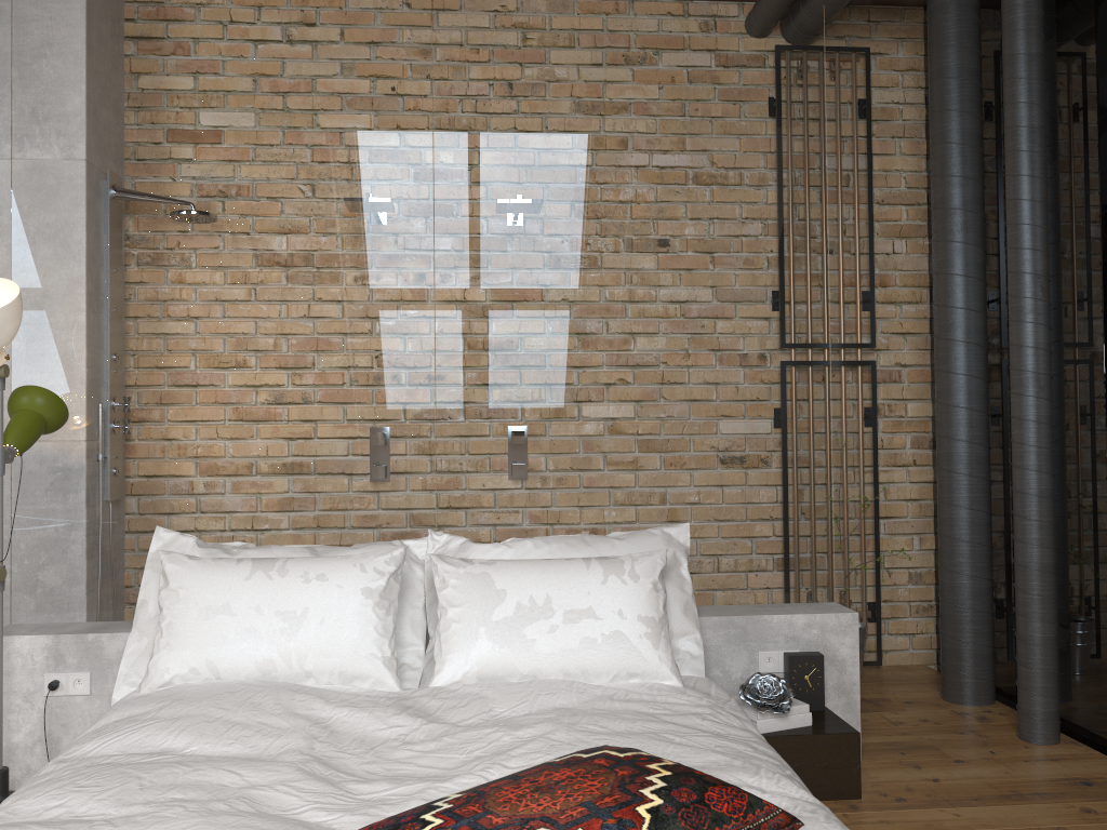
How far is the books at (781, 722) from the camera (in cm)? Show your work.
Edges: (757, 725), (812, 716)
Actual size: about 17.4 cm
Size in the image = sqrt((812 - 757)^2 + (725 - 716)^2) = 56 px
Focal length: about 960 px
Distance = focal length * actual size / size in the image = 960 * 17.4 / 56 = 298.3 cm
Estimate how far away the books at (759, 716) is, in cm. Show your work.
Edges: (740, 709), (810, 711)
Actual size: about 21.9 cm
Size in the image = sqrt((810 - 740)^2 + (711 - 709)^2) = 70 px
Distance = focal length * actual size / size in the image = 960 * 21.9 / 70 = 300.3 cm
